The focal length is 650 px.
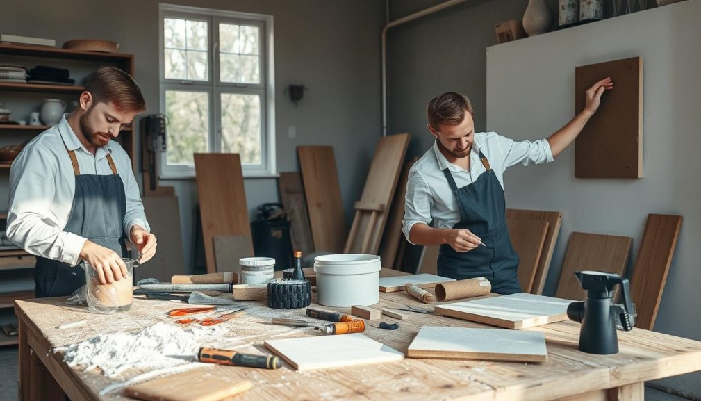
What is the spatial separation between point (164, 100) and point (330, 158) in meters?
1.69

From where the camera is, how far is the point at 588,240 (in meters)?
4.00

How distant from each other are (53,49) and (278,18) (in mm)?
2157

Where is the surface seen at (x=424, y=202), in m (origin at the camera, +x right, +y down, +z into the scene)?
(0.35, 0.01, 3.05)

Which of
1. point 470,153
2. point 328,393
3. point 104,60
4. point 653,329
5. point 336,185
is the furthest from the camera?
point 336,185

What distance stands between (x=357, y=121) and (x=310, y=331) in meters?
5.10

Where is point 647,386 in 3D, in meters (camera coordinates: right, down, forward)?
(1.80, 1.13, 3.93)

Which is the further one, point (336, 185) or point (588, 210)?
point (336, 185)

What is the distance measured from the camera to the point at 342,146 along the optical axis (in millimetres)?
6734

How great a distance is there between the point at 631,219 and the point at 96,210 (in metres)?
2.89

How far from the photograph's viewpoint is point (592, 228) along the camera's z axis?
399 centimetres

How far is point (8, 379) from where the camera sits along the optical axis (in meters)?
4.25

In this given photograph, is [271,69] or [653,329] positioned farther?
[271,69]

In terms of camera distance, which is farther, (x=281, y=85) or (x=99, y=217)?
(x=281, y=85)

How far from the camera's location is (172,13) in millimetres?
5971

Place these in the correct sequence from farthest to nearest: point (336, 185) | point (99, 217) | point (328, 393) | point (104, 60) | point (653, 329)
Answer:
point (336, 185) → point (104, 60) → point (653, 329) → point (99, 217) → point (328, 393)

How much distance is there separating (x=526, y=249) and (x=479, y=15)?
2195 mm

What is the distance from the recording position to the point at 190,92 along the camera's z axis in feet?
20.1

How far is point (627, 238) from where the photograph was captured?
376cm

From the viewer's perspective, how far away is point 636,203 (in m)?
3.73

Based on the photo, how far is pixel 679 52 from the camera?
11.4 feet

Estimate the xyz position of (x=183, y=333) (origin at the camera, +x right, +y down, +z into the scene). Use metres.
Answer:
(-0.45, 0.36, 1.75)

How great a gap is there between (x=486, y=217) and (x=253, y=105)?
12.8 feet
